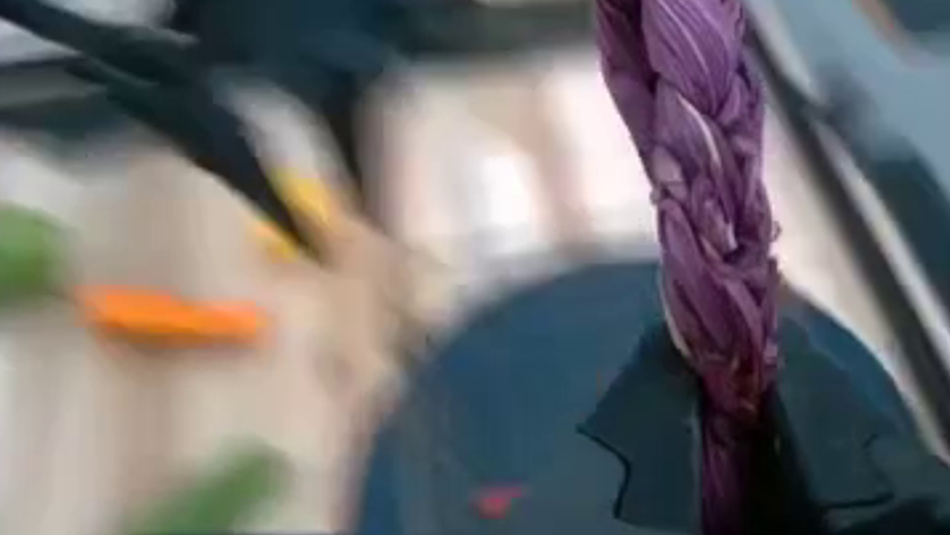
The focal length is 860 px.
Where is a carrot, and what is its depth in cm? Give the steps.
Pixel: (150, 315)
Opposite edges: (82, 306), (261, 331)
Size in the image = √((261 − 82)² + (331 − 306)²) = 181 px
Actual size ≈ 12.2 cm
Distance from the camera = focal length × actual size ÷ size in the image = 860 × 12.2 ÷ 181 = 58.0 cm
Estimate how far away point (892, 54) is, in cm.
226.4
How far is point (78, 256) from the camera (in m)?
0.642
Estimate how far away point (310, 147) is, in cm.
71.9
